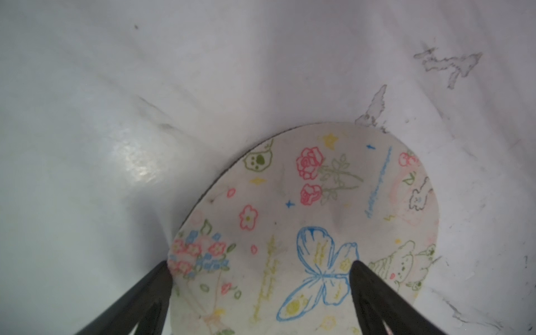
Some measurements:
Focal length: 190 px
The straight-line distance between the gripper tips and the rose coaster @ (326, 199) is 1.9in.
